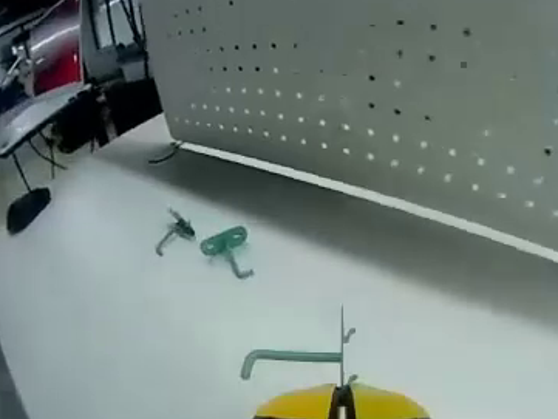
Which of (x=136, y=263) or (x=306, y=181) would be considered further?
(x=306, y=181)

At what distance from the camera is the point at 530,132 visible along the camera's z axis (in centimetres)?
18.6

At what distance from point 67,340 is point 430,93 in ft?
1.224

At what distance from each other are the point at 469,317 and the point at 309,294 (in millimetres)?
122

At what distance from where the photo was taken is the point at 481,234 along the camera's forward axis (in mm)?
260

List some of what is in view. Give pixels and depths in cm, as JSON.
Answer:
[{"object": "small green hook", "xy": [297, 356], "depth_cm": 20.1}, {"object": "white perforated mounting plate", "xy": [489, 85], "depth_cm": 19.1}, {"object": "loose green hook", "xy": [226, 245], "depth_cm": 28.6}, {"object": "grey hook", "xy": [176, 229], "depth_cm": 33.1}]

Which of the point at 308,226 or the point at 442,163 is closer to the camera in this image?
the point at 442,163

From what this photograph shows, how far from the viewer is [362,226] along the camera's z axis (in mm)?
295

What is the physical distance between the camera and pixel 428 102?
231 mm

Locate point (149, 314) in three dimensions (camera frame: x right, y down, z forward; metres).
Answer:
(-0.110, 0.084, 0.246)

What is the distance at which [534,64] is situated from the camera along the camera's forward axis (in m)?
0.159

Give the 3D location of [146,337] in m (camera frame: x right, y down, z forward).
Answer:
(-0.108, 0.097, 0.229)

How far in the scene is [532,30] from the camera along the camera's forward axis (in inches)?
5.77

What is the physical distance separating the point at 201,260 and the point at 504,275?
0.871 feet

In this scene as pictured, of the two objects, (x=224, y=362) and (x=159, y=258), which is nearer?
(x=224, y=362)

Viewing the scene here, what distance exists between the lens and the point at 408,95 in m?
0.240

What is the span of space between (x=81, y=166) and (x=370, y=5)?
558 mm

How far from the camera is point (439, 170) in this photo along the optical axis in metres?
0.257
